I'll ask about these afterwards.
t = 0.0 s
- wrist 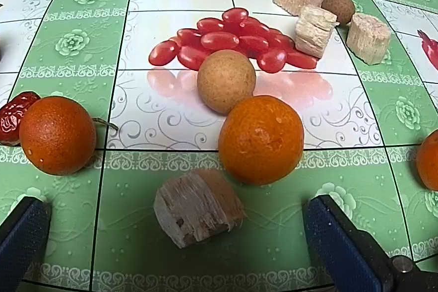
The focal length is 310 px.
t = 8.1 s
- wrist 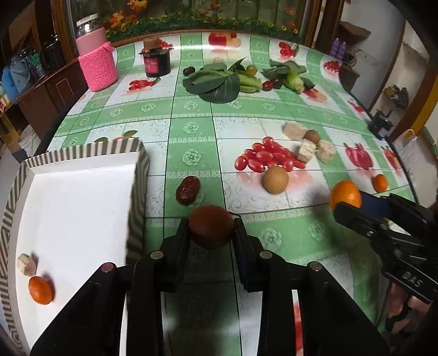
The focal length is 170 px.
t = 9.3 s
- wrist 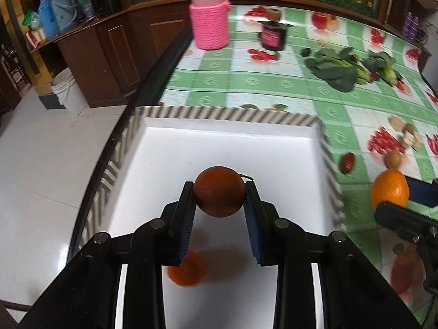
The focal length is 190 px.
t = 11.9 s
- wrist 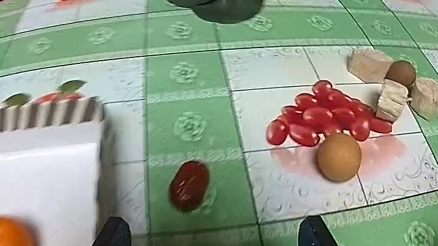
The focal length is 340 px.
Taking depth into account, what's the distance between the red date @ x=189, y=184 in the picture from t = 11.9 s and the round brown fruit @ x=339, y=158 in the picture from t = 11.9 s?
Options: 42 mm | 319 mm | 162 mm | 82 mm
82 mm
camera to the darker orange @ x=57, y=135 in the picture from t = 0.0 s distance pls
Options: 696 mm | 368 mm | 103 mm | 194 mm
103 mm
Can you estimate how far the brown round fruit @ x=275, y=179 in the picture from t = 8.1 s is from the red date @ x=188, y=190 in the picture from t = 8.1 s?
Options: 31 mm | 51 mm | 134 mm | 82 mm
82 mm
